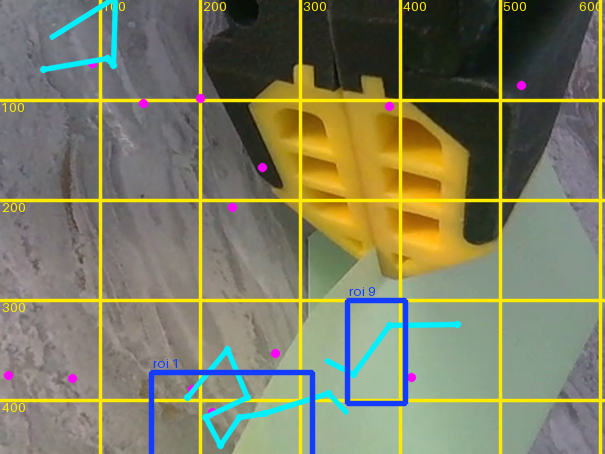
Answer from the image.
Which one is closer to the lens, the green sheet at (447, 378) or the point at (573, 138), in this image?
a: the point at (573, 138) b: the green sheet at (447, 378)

b

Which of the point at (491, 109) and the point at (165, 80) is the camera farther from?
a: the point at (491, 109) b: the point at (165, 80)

b

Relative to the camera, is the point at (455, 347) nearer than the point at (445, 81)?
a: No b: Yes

a

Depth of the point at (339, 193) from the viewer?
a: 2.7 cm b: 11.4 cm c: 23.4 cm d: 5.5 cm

b

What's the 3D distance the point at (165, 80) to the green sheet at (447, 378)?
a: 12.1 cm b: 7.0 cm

a

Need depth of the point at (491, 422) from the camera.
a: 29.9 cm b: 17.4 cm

b

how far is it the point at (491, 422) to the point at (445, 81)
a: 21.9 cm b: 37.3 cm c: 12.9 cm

c

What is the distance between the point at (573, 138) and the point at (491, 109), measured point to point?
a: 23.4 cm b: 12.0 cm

a

